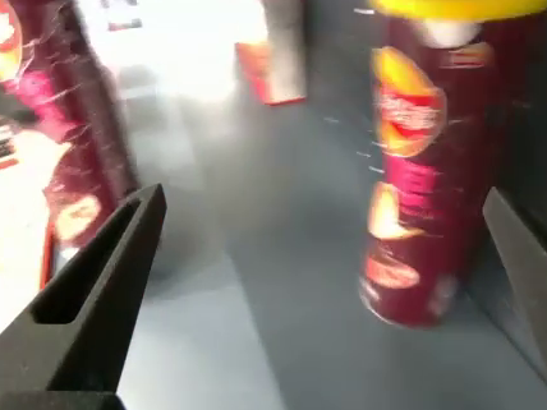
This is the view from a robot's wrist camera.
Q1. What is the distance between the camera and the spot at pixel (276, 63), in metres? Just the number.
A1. 0.483

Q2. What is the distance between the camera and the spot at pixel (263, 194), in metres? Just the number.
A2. 0.401

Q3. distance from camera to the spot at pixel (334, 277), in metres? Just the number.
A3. 0.321

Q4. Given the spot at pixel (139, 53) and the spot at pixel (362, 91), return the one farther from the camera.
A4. spot at pixel (139, 53)

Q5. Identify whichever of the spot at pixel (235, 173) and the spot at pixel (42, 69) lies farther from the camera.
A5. spot at pixel (235, 173)

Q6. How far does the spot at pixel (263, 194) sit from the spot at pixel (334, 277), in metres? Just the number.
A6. 0.117

